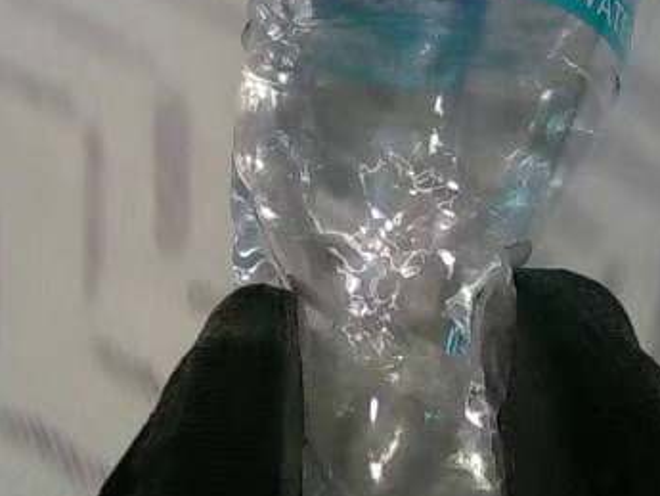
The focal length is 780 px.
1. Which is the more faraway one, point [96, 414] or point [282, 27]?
point [96, 414]
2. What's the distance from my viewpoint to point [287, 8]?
~9.9 centimeters
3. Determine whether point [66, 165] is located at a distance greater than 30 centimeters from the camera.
no
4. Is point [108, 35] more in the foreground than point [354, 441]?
no
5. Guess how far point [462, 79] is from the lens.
~9.3 centimeters
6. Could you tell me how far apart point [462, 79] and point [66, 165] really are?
~8.4 centimeters
